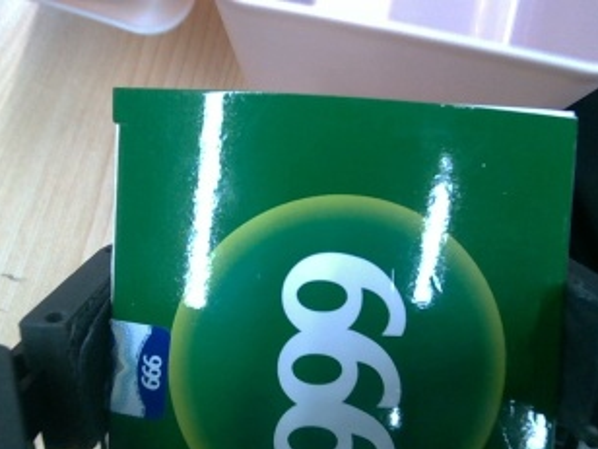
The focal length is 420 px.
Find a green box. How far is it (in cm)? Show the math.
Location: (340, 267)
Opposite edges: (116, 276), (562, 283)
Apparent size = sqrt((562 - 116)^2 + (283 - 276)^2) = 446 px
True size: about 7.6 cm
Depth = focal length * true size / apparent size = 420 * 7.6 / 446 = 7.2 cm
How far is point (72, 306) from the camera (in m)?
0.068
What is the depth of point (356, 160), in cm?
7.1
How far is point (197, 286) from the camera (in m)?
0.072
